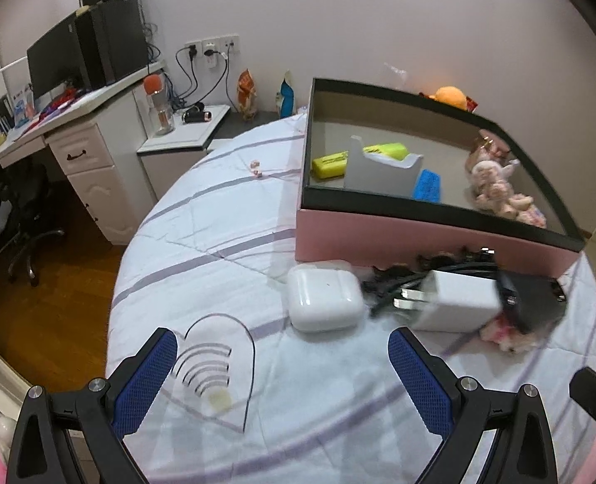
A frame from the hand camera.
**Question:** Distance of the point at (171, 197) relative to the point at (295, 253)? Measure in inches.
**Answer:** 5.1 inches.

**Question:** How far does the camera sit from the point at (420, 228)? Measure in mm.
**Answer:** 135 millimeters.

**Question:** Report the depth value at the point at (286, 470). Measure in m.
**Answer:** 0.086 meters.

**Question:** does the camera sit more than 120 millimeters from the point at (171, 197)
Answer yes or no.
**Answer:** Yes.

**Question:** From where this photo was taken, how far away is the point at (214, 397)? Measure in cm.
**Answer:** 10.8 centimeters.

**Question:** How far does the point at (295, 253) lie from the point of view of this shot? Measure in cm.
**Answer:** 16.4 centimeters.

